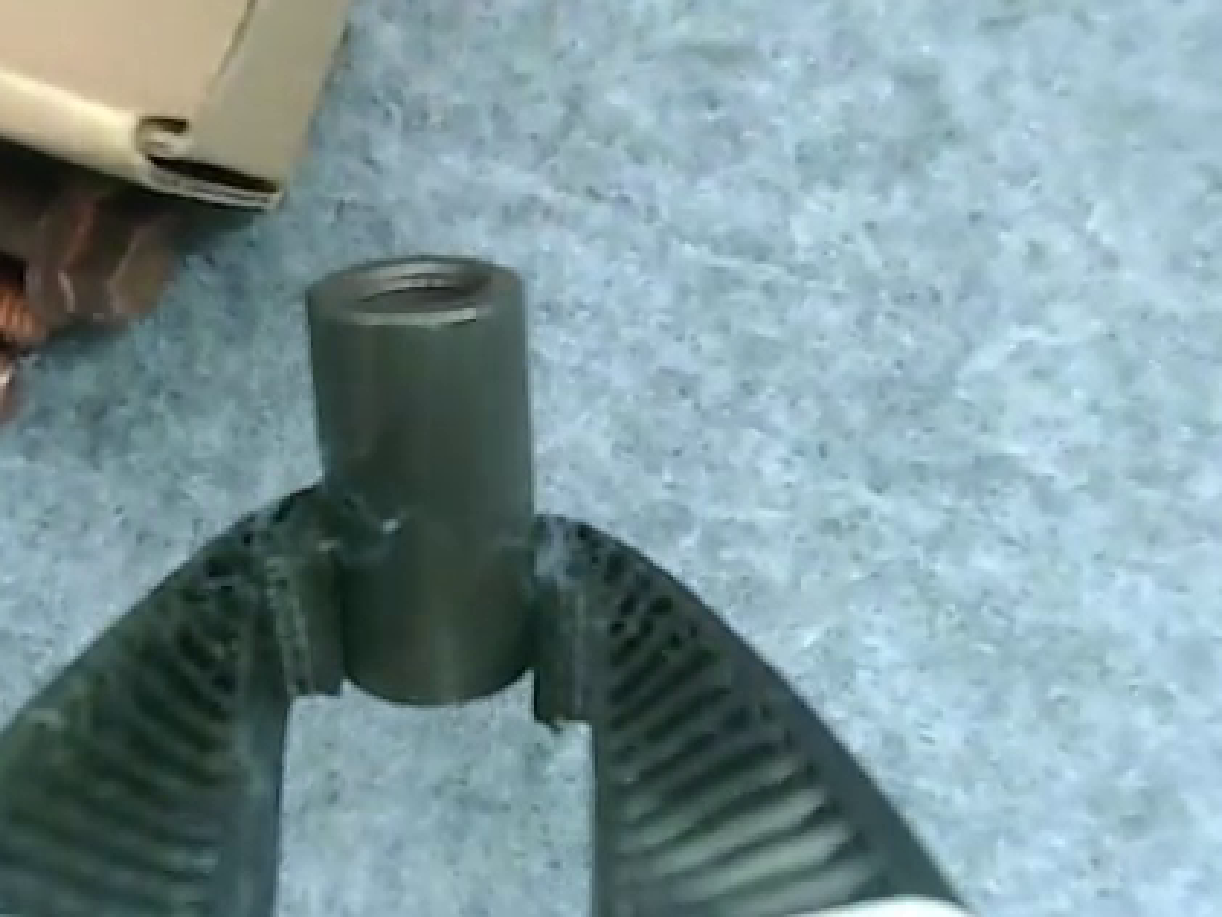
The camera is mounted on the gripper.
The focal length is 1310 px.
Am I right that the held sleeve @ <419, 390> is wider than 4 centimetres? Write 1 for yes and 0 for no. 0
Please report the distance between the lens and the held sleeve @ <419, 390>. 10 centimetres.
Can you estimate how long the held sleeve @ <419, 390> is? 4 centimetres.
